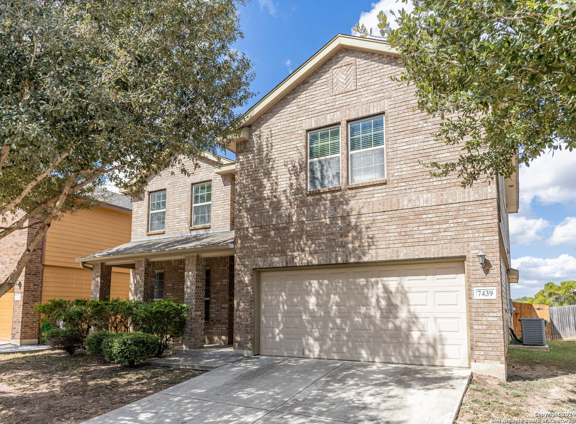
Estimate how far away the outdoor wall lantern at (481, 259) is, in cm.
820.3
